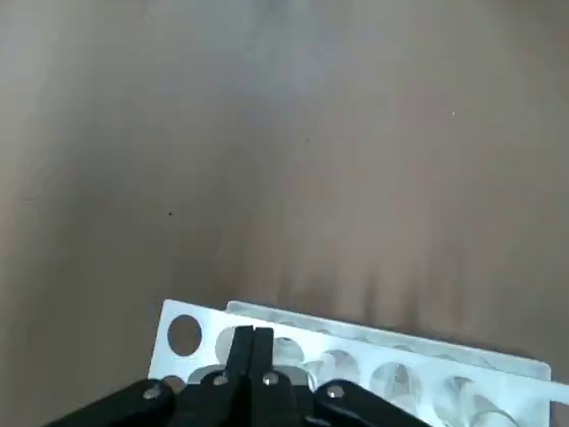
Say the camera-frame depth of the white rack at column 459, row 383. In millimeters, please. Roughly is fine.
182 millimeters

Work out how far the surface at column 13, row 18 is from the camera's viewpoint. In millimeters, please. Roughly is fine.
481 millimeters

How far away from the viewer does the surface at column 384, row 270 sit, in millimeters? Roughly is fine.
283 millimeters

